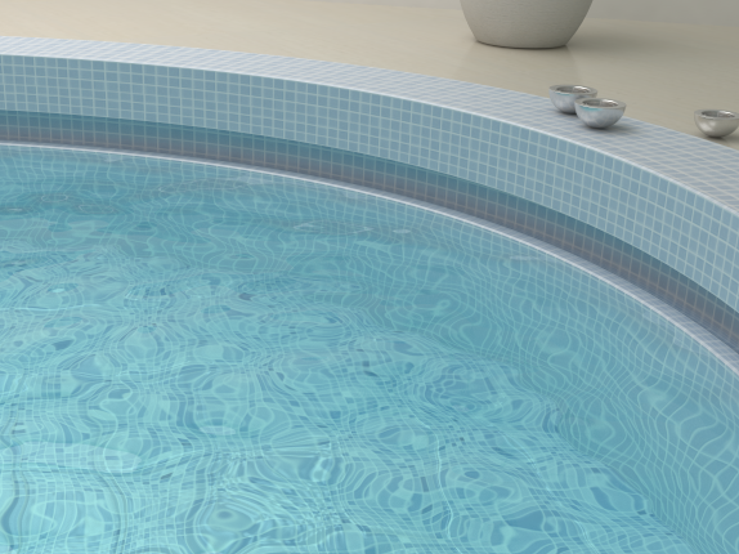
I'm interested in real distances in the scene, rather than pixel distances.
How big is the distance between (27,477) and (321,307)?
981 mm

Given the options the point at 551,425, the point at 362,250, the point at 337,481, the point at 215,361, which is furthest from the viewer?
the point at 362,250

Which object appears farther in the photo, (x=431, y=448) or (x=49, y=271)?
(x=49, y=271)

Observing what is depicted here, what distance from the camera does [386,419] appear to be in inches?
89.4

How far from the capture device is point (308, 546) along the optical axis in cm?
185

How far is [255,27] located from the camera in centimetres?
523

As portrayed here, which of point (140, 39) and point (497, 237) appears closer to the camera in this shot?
point (497, 237)

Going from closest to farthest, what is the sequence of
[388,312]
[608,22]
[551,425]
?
[551,425] → [388,312] → [608,22]

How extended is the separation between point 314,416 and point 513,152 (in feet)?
4.25

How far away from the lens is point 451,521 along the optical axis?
194cm

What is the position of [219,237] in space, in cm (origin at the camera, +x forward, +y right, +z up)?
(326, -43, 11)

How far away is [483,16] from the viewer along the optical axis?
16.0 ft

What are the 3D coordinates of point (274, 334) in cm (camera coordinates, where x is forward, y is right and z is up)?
(264, -22, -13)

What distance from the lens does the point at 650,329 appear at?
2.77 metres

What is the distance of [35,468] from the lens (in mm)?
2032

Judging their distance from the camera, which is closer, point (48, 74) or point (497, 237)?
point (497, 237)

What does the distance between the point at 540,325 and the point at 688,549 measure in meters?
0.93

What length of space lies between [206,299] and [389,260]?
0.57 m

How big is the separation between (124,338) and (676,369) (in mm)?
1238

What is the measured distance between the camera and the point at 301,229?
3.35 meters

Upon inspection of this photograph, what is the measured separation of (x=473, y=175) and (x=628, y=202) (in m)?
0.61

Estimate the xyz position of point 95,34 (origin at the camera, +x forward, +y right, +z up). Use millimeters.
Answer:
(4926, -1189, 1055)

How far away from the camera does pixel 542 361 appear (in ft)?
8.41
